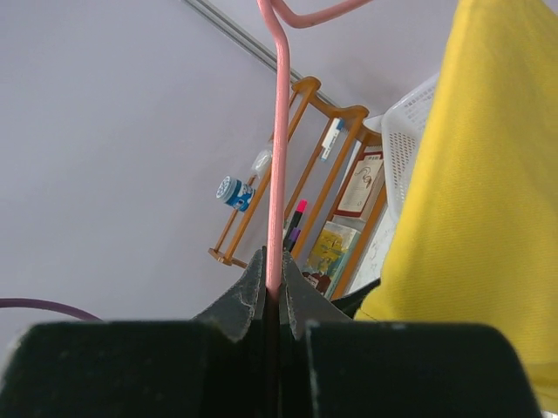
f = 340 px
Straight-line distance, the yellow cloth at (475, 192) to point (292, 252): 65.6 centimetres.
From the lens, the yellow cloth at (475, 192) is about 17.0 centimetres away.
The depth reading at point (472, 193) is 16.9 centimetres.
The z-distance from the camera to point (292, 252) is 81.4 centimetres.
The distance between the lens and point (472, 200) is 16.9 centimetres.
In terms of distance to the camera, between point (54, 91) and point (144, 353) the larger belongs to point (54, 91).
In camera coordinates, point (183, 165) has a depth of 88.1 centimetres.
